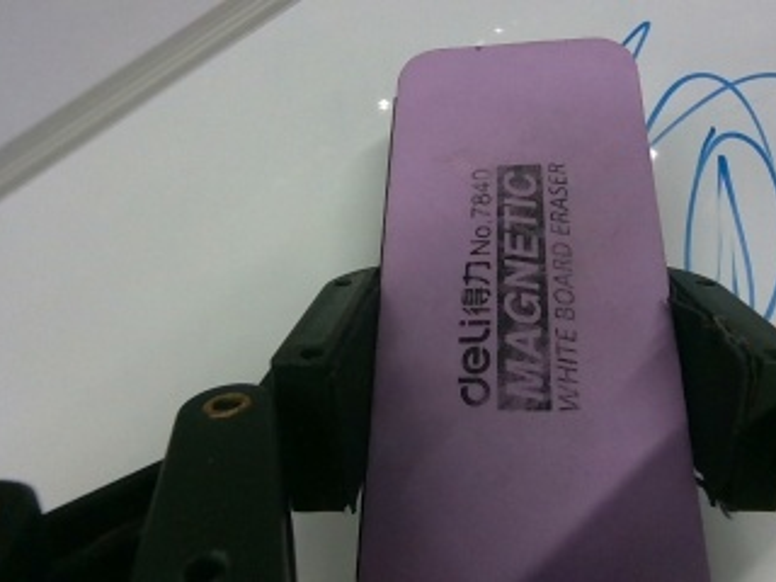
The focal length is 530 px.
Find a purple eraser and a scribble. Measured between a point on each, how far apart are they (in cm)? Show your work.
Purple eraser: at (529, 486), depth ≈ 7.4 cm
Scribble: at (748, 265), depth ≈ 11.8 cm
Offset in the image plane ≈ 6.4 cm
Depth offset = 11.8 − 7.4 = 4.4 cm
Straight-line distance = √(offset in the image plane² + depth offset²) = √(6.4² + 4.4²) = 7.8 cm
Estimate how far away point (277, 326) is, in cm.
12.7
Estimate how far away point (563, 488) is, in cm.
7.4
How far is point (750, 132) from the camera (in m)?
0.131
